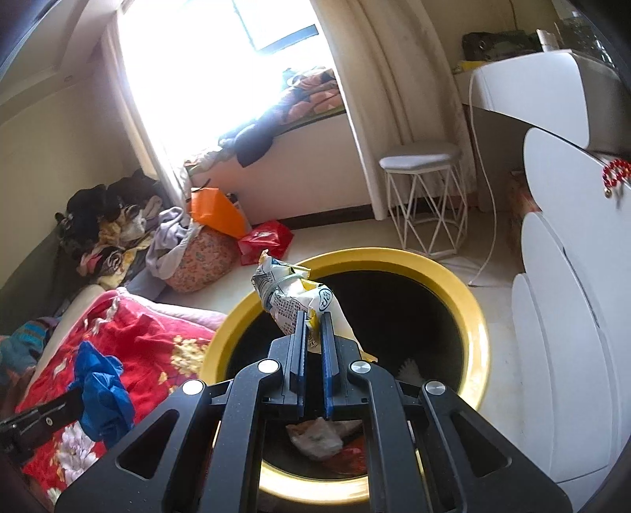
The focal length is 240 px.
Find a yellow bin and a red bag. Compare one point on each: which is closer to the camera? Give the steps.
Yellow bin: pixel (397, 293), depth: about 26.3 cm
Red bag: pixel (270, 236), depth: about 148.6 cm
Compare the depths: 26.3 < 148.6
Answer: yellow bin
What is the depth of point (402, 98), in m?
0.85
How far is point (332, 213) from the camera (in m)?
1.50
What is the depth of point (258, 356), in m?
0.26
